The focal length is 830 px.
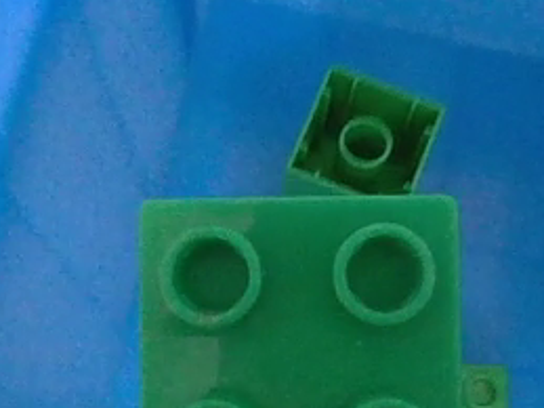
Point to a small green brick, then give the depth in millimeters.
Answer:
(366,137), 211 millimeters

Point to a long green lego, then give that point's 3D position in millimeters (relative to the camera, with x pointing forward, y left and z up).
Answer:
(299,390), at (76, -3, -17)

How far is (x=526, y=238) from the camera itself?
0.24 m

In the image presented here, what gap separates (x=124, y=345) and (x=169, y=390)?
6.04 inches

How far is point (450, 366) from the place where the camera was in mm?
75

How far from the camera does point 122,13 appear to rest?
0.18m

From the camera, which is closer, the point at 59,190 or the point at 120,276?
the point at 59,190

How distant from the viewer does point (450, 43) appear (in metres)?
0.25

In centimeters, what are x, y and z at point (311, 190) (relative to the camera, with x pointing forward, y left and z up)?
(20.5, -1.0, 0.3)

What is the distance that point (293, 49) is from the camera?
0.841ft

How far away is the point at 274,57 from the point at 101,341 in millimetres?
103

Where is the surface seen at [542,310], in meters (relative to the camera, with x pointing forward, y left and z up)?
(0.233, -0.078, -0.031)

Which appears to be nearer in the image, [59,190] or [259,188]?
[59,190]

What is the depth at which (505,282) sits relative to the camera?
236 millimetres

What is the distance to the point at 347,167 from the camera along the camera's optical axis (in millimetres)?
205

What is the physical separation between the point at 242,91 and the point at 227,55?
0.041 ft

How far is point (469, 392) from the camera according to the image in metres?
0.20

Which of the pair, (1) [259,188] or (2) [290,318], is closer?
(2) [290,318]

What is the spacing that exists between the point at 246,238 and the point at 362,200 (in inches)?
0.44
